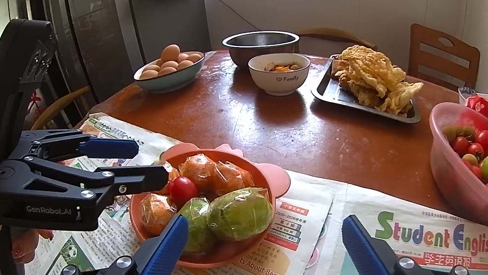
> Would it be a mistake to say the plastic-wrapped green fruit at x=240, y=213 is smaller than the white bowl at x=280, y=84? Return JSON.
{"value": "no"}
> Would the plastic-wrapped green fruit at x=240, y=213 take up more room on the table than the white bowl at x=280, y=84? Return JSON.
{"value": "no"}
